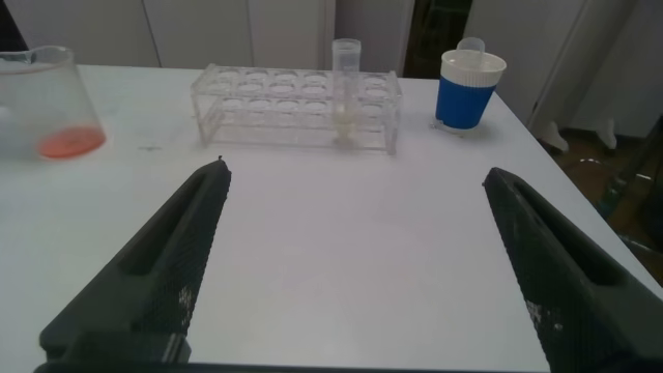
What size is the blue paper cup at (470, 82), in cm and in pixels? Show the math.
Real span ~ 9.8 cm
Endpoints: (465, 129), (475, 51)
Span in the image = sqrt((475 - 465)**2 + (129 - 51)**2) = 79 px
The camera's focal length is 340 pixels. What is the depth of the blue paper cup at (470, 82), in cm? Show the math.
Depth = focal length * real span / span in the image = 340 * 9.8 / 79 = 42.2 cm
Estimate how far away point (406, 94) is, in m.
0.548
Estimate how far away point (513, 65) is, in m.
1.479
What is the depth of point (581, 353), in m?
0.072
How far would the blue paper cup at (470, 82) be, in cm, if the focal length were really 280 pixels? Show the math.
Depth = focal length * real span / span in the image = 280 * 9.8 / 79 = 34.7 cm
